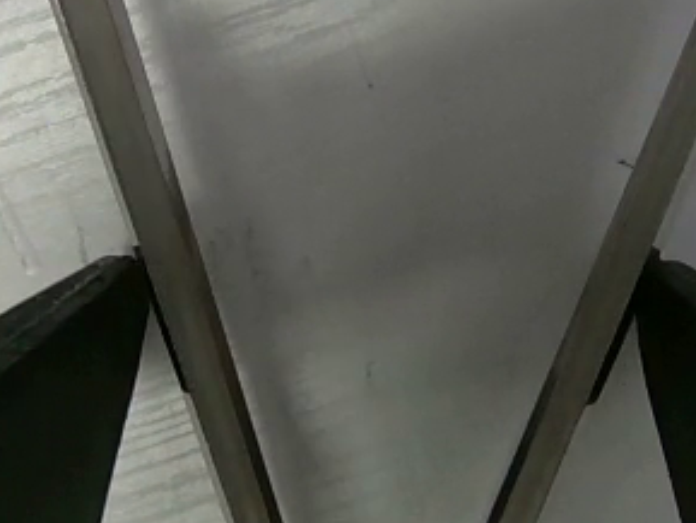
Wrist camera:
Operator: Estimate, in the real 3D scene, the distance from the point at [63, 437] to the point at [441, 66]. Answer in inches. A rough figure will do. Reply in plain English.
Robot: Somewhere around 3 inches.
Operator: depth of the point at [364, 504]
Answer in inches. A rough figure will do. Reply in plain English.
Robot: Its depth is about 7 inches.
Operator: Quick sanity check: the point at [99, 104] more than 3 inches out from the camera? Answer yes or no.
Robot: Yes.
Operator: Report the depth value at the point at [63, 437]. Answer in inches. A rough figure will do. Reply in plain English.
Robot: 5 inches, roughly.
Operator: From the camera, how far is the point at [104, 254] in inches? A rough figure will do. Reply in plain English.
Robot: Estimated at 6 inches.
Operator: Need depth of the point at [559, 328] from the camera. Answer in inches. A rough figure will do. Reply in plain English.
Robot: 6 inches from the camera.
